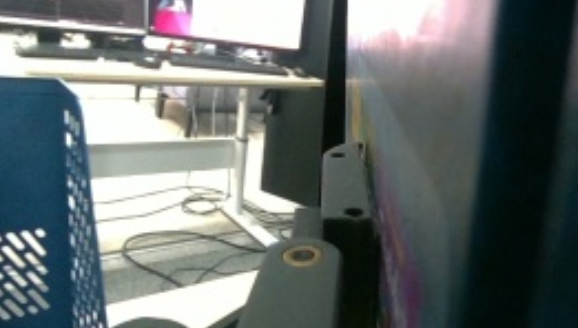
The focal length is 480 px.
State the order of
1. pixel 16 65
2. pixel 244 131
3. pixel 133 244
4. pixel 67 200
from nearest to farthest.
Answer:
1. pixel 67 200
2. pixel 16 65
3. pixel 133 244
4. pixel 244 131

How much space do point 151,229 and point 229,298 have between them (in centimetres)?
165.3

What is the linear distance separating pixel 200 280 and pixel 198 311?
1264mm

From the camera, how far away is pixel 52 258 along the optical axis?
470mm

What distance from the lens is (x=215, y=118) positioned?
2926 mm

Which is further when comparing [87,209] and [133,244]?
[133,244]

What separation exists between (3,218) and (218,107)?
8.243 ft

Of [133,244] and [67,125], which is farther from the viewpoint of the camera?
[133,244]

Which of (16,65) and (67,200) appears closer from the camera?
(67,200)

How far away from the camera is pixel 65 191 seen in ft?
1.501

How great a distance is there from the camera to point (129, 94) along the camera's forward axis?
4.408m

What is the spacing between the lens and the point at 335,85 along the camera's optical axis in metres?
1.868

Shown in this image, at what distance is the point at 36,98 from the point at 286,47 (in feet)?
5.887

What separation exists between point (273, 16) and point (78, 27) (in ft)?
2.432

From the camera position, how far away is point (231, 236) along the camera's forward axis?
219.6 cm

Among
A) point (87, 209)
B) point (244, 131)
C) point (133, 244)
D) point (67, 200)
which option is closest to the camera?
point (87, 209)

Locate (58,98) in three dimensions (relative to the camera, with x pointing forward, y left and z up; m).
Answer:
(0.435, 0.190, 0.054)

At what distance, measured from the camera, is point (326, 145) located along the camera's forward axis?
1969 mm

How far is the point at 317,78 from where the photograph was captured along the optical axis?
6.573ft

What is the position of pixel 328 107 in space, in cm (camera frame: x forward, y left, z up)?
(190.9, -16.4, 22.1)

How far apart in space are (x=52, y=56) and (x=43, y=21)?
0.168 meters

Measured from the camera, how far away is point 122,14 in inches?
75.62

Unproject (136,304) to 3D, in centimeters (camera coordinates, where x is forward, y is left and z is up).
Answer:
(59.8, 18.1, -17.0)
